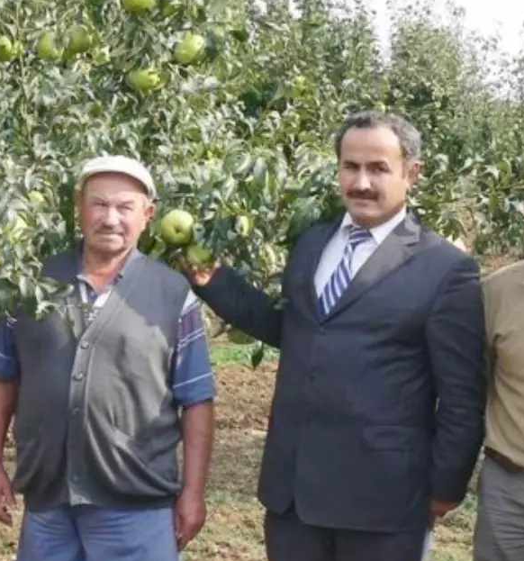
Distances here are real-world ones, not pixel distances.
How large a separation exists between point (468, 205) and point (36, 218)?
1532 millimetres

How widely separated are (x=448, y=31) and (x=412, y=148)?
301 inches

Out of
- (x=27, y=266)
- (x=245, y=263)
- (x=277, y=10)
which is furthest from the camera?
(x=277, y=10)

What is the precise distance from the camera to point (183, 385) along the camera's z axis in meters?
4.16

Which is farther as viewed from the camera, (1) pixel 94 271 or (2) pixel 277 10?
(2) pixel 277 10

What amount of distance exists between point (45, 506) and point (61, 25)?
1.51 metres

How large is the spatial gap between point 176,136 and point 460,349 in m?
1.17

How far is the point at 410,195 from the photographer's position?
4.51 m

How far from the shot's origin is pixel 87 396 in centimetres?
404

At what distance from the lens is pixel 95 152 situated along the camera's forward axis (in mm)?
4055

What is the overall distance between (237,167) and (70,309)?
0.62m

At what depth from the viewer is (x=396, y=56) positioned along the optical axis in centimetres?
1017

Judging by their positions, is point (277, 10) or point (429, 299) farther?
point (277, 10)

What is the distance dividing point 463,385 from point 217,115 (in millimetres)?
1257

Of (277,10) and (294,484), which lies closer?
(294,484)

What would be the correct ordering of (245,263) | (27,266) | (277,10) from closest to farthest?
(27,266), (245,263), (277,10)

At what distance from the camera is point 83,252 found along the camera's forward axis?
13.7 feet

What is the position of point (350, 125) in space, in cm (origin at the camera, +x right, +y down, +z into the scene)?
(26, -45, 401)

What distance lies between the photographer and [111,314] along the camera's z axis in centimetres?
406

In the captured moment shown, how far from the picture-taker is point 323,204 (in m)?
4.29

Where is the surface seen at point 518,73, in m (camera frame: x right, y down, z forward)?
(2.19, -1.77, 11.75)

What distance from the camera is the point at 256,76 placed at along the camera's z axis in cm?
510

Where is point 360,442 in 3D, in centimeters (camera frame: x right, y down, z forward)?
(28, 47, 398)
